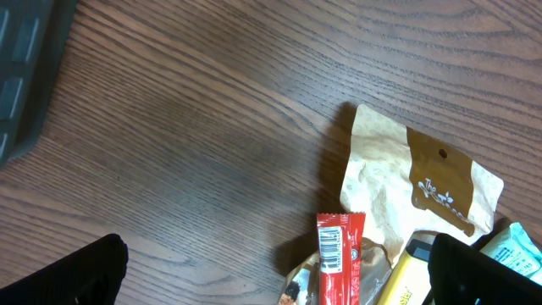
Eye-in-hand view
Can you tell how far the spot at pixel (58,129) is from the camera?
Roughly 8.4 inches.
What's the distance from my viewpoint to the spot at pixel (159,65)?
Roughly 8.0 inches.
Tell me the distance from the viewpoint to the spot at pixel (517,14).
Roughly 8.0 inches.
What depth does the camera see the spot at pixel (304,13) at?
Roughly 7.8 inches.
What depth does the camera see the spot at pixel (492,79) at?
Roughly 8.4 inches.
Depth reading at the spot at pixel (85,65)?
Roughly 8.0 inches.
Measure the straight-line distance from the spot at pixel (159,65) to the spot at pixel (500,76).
Roughly 10.3 inches.
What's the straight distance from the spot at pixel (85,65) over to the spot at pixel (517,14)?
Roughly 12.7 inches.
